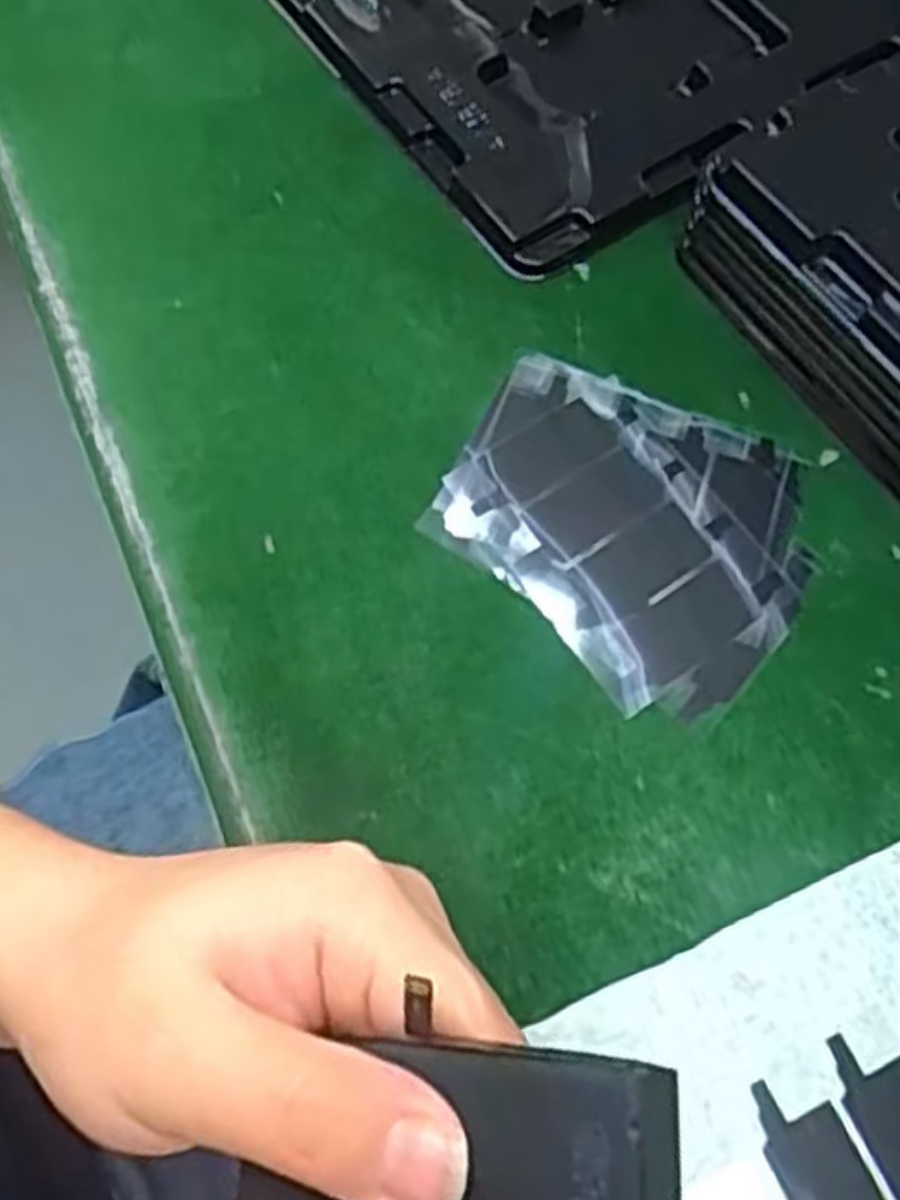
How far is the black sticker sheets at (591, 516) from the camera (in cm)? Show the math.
Edges: (469, 440), (786, 638)
True span ≈ 10.4 cm
Apparent span = √((786 - 469)² + (638 - 440)²) = 374 px
Focal length ≈ 1080 px
Distance from the camera = focal length × true span / apparent span = 1080 × 10.4 / 374 = 30.0 cm
